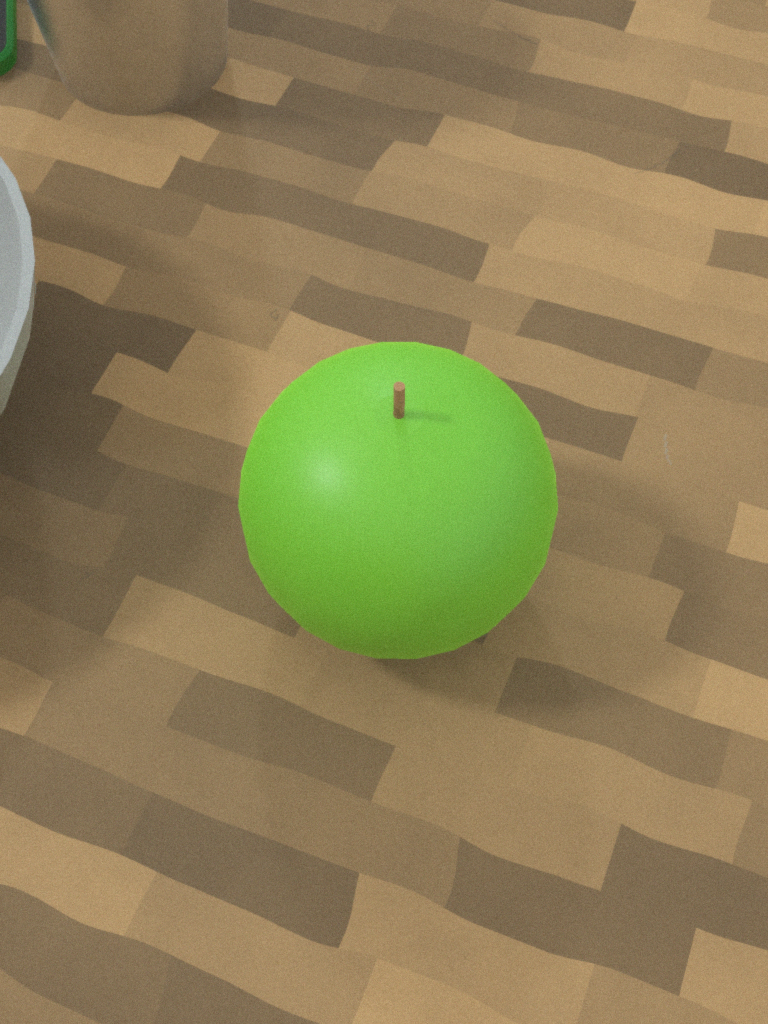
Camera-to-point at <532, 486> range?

27.2 centimeters

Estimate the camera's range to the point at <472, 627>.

27.8 centimeters

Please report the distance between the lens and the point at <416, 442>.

26.2 centimeters

